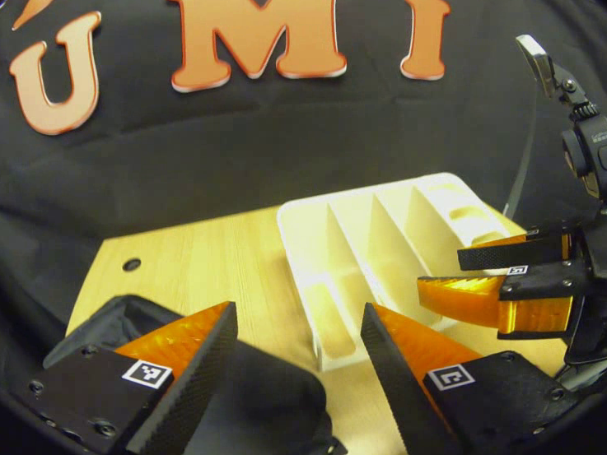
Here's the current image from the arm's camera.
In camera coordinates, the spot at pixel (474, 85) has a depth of 49 centimetres.
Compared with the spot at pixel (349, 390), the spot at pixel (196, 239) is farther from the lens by 27 centimetres.
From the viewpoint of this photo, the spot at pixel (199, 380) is 8 centimetres away.
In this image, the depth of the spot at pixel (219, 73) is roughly 38 centimetres.
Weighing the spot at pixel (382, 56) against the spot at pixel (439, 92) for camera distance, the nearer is the spot at pixel (382, 56).
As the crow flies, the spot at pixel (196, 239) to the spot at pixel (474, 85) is 84 centimetres.
